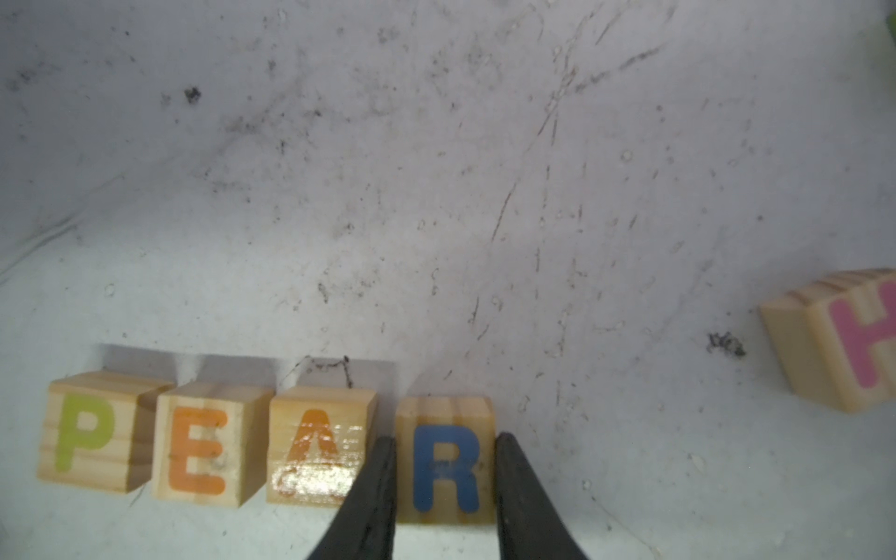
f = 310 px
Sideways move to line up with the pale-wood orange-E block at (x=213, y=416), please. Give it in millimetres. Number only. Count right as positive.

-71

